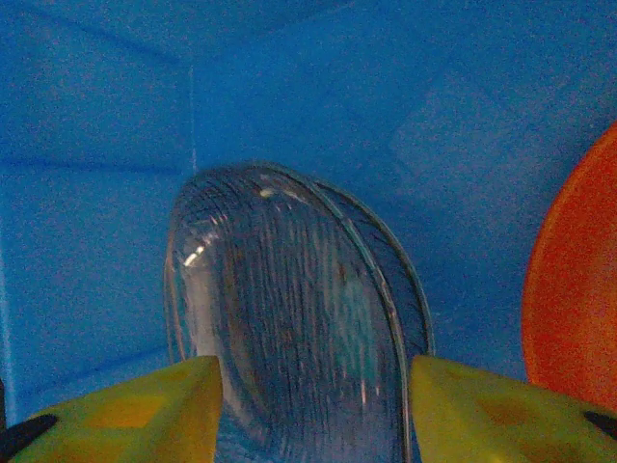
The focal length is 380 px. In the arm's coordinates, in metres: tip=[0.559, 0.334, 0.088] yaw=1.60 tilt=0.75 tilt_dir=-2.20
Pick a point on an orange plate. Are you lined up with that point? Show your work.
Orange plate: at (578, 289)
Going straight down, the gripper lands at: (411, 322)
Offset right in the image ≈ 0.052 m
Offset up in the image ≈ 0.019 m
Image right, in the arm's axes = (cos(yaw), sin(yaw)) = (cos(1.60), sin(1.60)) = (-0.029, 1.000)
Image up, in the arm's axes = (-sin(yaw), cos(yaw)) = (-1.000, -0.029)
Move = offset right × image right + offset up × image up = 0.052 × (-0.029, 1.000) + 0.019 × (-1.000, -0.029) = (-0.021, 0.051) m
Target = tip + move = (0.559, 0.334) + (-0.021, 0.051) = (0.538, 0.385) m
Length of the move = √((-0.021)² + 0.051²) = 0.055 m
Lined up (within 0.02 m)? 0.055 ≥ 0.02, so no
